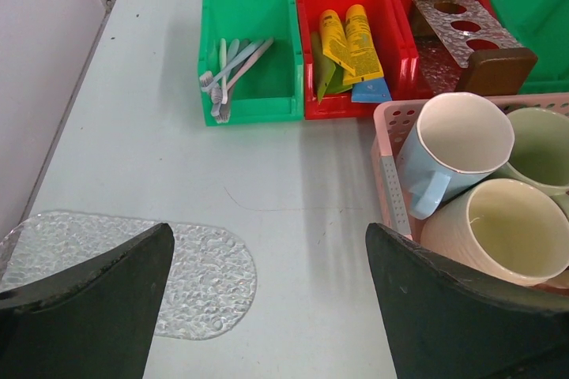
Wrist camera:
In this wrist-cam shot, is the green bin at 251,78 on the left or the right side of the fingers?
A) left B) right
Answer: A
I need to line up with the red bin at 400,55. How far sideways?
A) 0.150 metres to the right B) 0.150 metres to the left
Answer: A
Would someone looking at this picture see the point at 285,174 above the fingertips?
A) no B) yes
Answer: B
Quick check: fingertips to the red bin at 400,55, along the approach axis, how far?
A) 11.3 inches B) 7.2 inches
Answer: A
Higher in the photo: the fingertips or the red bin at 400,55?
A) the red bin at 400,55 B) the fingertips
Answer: A
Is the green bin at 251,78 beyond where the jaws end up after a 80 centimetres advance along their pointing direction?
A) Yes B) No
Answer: B
